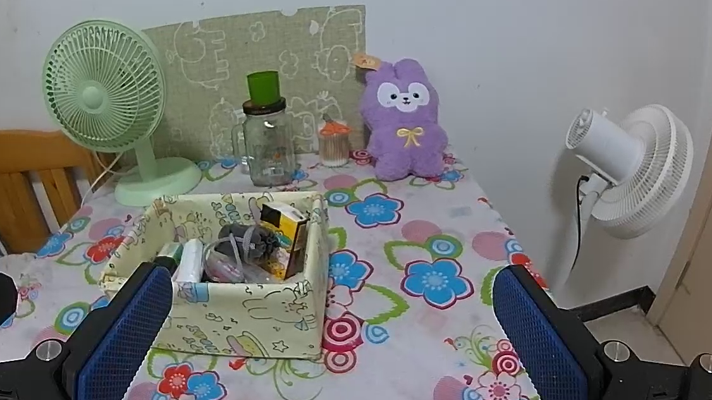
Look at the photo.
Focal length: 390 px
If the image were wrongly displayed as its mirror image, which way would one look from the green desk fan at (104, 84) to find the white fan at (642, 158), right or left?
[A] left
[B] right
[A] left
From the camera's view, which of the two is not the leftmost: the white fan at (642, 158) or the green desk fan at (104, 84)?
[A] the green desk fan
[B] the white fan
[B] the white fan
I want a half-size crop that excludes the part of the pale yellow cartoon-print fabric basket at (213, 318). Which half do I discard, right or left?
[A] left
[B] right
[A] left
